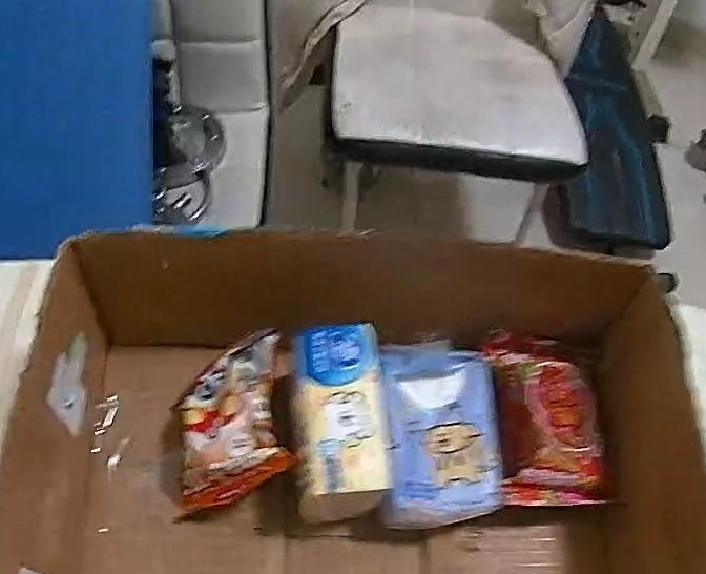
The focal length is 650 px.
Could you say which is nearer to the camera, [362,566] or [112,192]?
[362,566]

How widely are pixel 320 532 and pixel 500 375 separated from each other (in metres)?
0.143

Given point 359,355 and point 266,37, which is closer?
point 359,355

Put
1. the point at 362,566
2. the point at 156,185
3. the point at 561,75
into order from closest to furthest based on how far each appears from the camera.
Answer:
the point at 362,566 < the point at 156,185 < the point at 561,75

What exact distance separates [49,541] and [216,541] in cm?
9.5

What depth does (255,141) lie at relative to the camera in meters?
0.927

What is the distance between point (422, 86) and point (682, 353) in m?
0.813

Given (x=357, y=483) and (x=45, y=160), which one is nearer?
(x=357, y=483)

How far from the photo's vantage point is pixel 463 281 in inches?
13.98

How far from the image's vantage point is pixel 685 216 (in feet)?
5.145

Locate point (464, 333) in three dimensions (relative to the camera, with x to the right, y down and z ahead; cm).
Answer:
(6.9, 2.7, 39.3)

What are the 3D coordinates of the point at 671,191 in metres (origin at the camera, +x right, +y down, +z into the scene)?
(0.872, -0.292, 1.610)

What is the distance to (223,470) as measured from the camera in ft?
1.031

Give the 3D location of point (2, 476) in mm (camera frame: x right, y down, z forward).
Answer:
(-151, 78, 240)

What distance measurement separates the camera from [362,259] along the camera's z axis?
34.1 cm

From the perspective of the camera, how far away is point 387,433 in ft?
1.103

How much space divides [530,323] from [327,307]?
124mm

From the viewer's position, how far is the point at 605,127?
57.79 inches

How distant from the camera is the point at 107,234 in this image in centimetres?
31.4

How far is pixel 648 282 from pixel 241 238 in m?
0.229

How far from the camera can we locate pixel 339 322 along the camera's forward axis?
0.382 meters

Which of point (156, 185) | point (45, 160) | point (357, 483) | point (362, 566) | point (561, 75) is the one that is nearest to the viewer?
point (357, 483)

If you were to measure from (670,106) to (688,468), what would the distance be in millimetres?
1881
